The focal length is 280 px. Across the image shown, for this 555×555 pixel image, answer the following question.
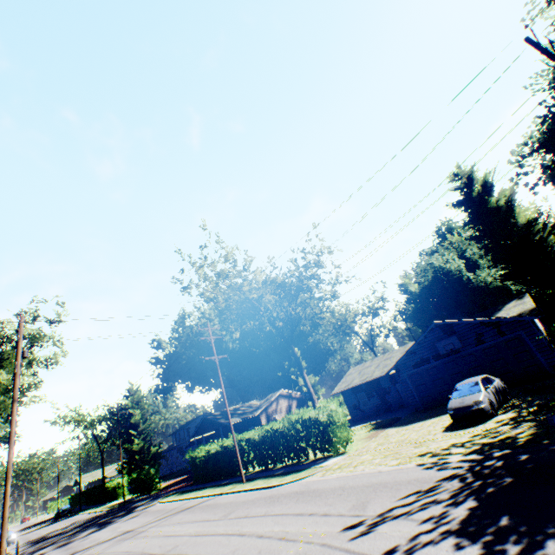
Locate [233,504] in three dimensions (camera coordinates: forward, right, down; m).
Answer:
(14.95, -2.36, 12.22)

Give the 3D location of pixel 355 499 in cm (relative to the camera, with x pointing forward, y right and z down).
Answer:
(950, 269, 759)

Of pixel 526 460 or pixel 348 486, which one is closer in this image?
pixel 526 460

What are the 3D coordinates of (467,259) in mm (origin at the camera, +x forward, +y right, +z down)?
(54000, 37041, -3459)

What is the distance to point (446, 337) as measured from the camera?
2186 cm

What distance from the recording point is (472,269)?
52.7m

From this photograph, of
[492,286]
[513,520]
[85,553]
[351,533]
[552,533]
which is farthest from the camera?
[492,286]

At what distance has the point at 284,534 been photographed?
8.80 meters

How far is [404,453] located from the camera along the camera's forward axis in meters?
12.4

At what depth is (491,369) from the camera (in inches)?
777

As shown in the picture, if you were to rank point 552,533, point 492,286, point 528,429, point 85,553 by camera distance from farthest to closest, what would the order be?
point 492,286
point 85,553
point 528,429
point 552,533

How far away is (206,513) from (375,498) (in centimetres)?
1084

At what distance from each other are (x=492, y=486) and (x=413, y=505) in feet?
6.70

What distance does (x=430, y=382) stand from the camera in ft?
73.5

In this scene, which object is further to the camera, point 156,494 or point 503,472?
point 156,494

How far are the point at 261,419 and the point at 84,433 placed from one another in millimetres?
53325

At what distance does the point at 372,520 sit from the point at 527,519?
3.72 m

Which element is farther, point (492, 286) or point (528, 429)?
point (492, 286)

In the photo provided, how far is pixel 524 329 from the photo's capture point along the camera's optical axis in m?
18.6

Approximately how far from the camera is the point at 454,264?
4956cm

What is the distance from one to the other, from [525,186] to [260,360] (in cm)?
5527

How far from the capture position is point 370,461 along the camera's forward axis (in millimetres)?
13062

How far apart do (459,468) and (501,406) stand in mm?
8365
